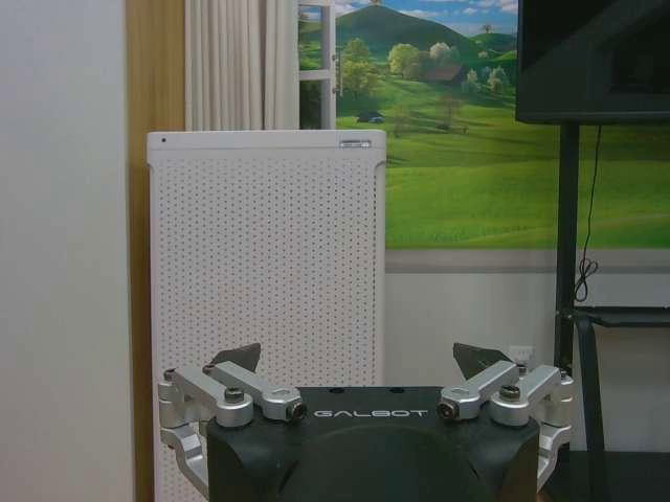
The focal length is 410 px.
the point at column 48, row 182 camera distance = 101 centimetres.
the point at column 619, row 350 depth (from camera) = 143 centimetres.
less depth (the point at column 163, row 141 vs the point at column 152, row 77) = The point at column 163, row 141.
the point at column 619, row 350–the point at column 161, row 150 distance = 158 centimetres.
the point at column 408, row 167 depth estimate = 144 centimetres.
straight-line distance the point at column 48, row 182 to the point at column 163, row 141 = 33 centimetres.
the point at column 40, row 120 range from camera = 100 centimetres.
